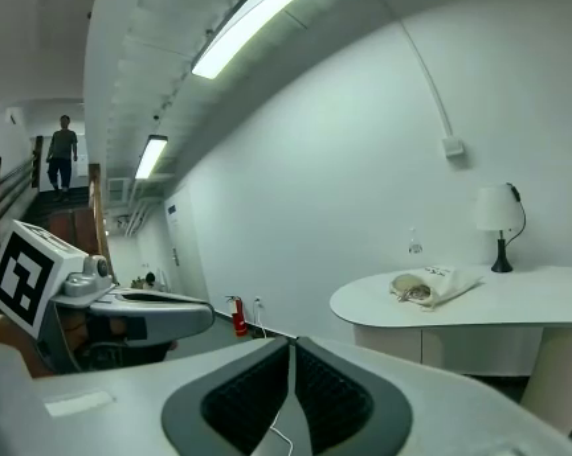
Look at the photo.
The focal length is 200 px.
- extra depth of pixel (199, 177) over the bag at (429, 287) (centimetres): 193
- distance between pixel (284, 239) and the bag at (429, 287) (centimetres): 115
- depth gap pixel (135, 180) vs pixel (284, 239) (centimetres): 115
